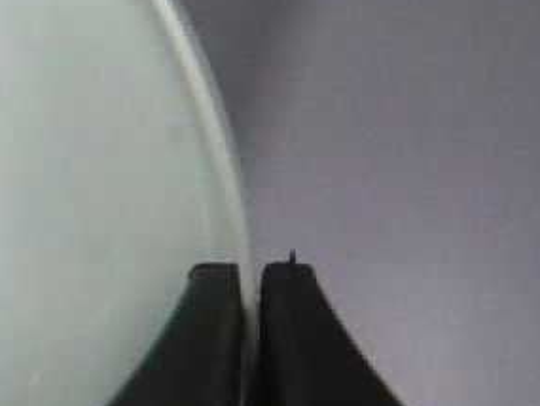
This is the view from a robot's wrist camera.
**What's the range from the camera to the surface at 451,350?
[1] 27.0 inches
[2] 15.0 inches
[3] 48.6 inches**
3

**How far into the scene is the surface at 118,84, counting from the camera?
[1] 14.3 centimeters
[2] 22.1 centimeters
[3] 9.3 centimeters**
1

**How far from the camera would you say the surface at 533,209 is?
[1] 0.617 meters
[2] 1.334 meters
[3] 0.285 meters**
2

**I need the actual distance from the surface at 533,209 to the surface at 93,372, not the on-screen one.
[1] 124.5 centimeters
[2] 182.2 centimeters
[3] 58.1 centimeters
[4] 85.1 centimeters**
1

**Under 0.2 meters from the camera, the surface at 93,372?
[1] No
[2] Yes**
2

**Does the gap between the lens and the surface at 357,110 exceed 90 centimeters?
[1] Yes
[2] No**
1

